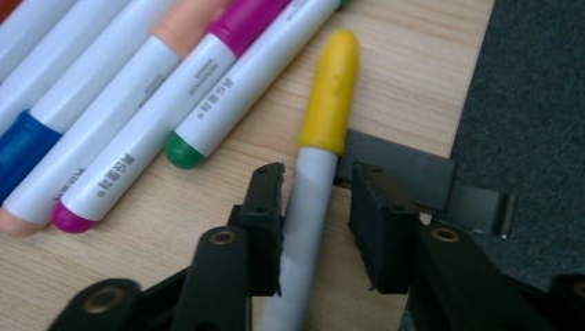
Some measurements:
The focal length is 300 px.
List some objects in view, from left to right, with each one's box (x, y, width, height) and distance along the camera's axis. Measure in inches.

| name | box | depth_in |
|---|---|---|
| magenta capped white marker | [52, 0, 238, 233] | 4.4 |
| yellow capped marker | [261, 30, 98, 301] | 4.3 |
| black metal bracket | [335, 130, 182, 109] | 4.4 |

